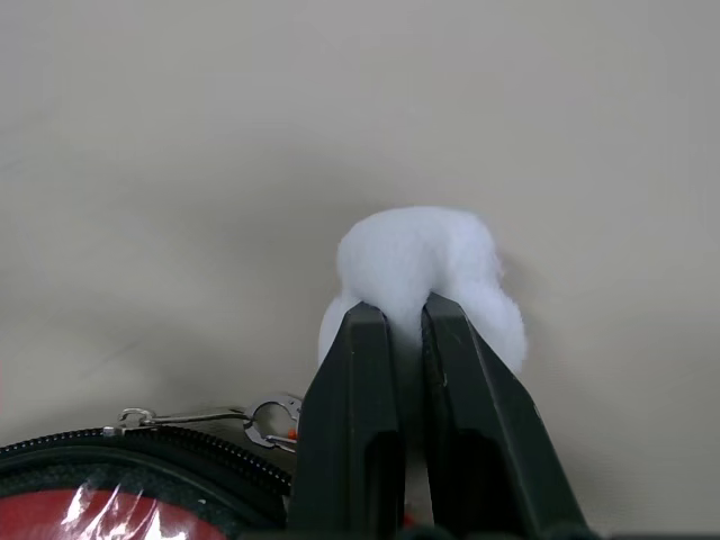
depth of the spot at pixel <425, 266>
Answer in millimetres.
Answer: 87 mm, roughly.
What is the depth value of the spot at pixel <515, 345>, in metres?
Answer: Depth: 0.096 m.
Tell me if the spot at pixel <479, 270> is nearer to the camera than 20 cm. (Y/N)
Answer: Y.
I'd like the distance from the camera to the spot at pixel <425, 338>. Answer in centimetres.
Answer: The spot at pixel <425, 338> sits about 7.6 cm away.
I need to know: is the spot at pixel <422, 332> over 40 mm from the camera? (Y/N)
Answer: Y.
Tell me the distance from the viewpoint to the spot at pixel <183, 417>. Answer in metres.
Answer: About 0.115 m from the camera.
